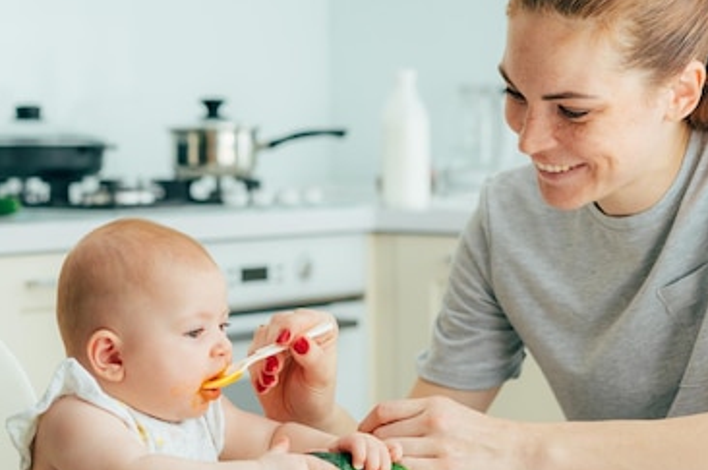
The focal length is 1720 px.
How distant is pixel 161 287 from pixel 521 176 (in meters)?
0.59

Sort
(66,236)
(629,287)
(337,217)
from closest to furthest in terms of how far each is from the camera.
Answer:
(629,287) < (66,236) < (337,217)

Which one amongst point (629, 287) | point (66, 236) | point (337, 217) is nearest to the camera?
point (629, 287)

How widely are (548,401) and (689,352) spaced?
1.65 meters

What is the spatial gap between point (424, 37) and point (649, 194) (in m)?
2.55

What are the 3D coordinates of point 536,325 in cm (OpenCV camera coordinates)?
(20, 10, 188)

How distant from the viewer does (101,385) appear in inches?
58.9

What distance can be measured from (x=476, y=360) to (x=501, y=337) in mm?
44

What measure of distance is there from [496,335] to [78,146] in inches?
67.3

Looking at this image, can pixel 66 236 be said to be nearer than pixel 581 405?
No

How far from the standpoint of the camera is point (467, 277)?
1953mm

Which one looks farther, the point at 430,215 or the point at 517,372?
the point at 430,215

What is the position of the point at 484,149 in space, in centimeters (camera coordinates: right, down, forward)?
(32, -21, 416)

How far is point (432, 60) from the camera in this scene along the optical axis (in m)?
4.30

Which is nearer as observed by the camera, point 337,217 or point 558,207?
point 558,207

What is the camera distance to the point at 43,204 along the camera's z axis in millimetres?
3451

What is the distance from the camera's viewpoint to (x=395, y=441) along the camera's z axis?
149 centimetres

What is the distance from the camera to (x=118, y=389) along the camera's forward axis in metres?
1.49

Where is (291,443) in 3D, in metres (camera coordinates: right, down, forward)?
(-0.06, 0.19, 1.60)

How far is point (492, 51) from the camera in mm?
4172

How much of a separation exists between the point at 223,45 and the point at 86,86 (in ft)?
1.49

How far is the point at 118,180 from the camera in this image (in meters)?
3.66

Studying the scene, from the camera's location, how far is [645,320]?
5.88ft
